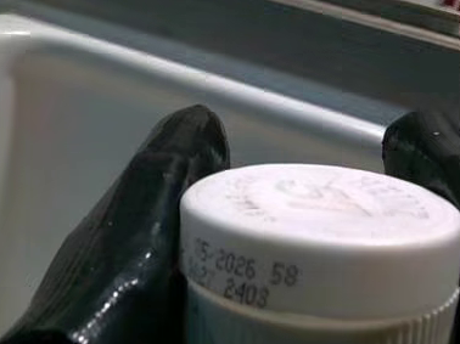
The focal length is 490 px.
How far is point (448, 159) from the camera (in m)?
0.07
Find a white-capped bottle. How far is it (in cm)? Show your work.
Location: (321, 276)
Opposite edges: (186, 283), (459, 283)
Size in pixels = 459 - 186 = 273 px
True size: about 3.2 cm
Depth = focal length * true size / size in pixels = 490 * 3.2 / 273 = 5.7 cm
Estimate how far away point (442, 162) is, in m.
0.08
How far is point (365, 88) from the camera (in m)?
0.18
